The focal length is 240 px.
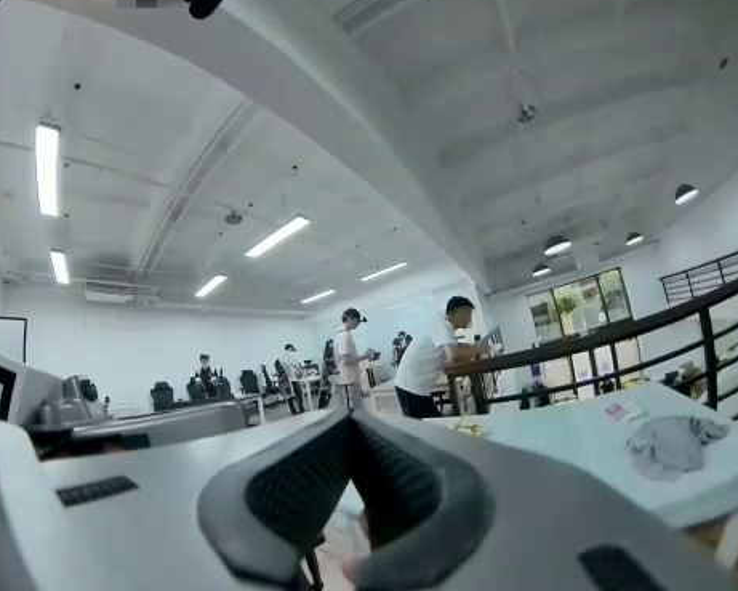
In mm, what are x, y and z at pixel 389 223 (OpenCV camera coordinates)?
(430, -1473, 4815)

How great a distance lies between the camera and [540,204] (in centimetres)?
459.4

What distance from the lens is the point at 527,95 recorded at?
6.964 feet

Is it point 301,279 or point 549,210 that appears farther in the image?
point 301,279

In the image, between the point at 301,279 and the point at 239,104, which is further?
the point at 301,279

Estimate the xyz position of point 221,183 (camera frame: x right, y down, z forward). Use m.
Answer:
(-1.932, -1.492, 2.704)

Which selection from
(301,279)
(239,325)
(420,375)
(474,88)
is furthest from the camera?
(301,279)

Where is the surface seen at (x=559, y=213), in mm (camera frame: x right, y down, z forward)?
(4680, -1979, 4939)

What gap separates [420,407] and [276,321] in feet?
19.46

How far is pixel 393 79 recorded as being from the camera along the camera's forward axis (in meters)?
1.85

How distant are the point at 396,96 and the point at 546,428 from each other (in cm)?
289.2

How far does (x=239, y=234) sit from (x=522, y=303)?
701.3 centimetres

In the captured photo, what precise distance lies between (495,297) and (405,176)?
20.046 feet

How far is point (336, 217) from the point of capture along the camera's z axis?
421.8 cm

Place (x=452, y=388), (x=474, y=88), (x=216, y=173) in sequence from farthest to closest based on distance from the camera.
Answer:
(x=216, y=173) > (x=474, y=88) > (x=452, y=388)

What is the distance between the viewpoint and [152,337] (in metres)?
4.26

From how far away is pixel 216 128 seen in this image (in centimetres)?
189.3

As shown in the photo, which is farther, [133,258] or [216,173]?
[133,258]

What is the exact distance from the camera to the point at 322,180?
319.7 cm

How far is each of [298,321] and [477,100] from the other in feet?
21.82

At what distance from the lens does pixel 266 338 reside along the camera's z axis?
637.9 centimetres

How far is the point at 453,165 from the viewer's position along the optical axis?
3331 mm

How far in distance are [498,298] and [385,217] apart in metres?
4.15
